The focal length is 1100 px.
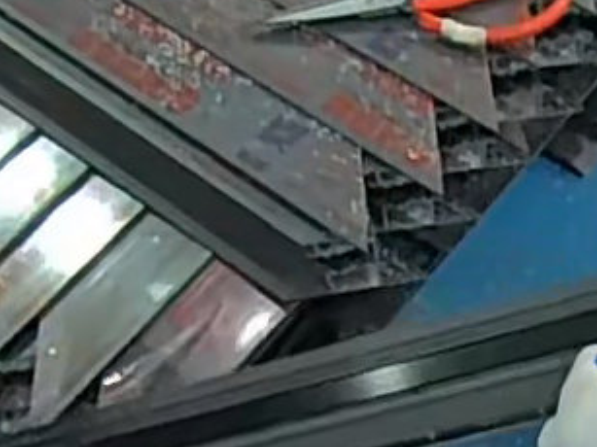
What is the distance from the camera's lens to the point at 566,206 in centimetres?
92.7

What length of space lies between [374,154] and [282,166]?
5.6 centimetres

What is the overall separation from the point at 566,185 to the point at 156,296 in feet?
1.25

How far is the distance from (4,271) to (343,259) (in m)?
0.24

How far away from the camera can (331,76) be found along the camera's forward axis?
71.5 centimetres

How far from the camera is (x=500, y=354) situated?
550 millimetres

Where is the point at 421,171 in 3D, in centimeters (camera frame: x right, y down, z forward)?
(7.6, -3.2, 67.6)

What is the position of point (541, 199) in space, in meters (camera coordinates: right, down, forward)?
(0.209, -0.022, 0.932)

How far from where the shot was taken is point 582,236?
90.2cm

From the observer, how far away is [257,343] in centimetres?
73.1

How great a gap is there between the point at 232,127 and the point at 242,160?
25 mm

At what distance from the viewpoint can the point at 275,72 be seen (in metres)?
0.73

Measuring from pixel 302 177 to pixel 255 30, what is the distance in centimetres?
12.5

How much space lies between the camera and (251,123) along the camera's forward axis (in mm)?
710

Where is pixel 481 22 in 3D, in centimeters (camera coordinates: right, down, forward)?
(11.8, -13.0, 70.3)

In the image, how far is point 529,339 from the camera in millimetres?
541

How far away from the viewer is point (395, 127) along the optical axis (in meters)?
0.68
